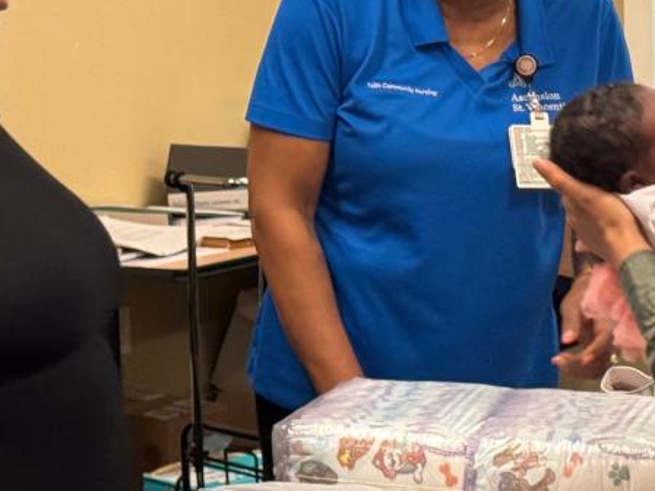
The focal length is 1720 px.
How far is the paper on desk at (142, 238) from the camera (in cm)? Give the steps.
Edge pixels: (101, 222), (186, 236)
Actual size: about 20.2 cm
Apparent size = sqrt((186 - 101)^2 + (236 - 222)^2) = 86 px
Distance = focal length * actual size / apparent size = 1720 * 20.2 / 86 = 404.0 cm
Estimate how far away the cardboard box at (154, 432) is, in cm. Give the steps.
Edge pixels: (152, 395), (152, 471)
Actual size: about 19.6 cm
Apparent size = 471 - 395 = 76 px
Distance = focal length * actual size / apparent size = 1720 * 19.6 / 76 = 443.6 cm
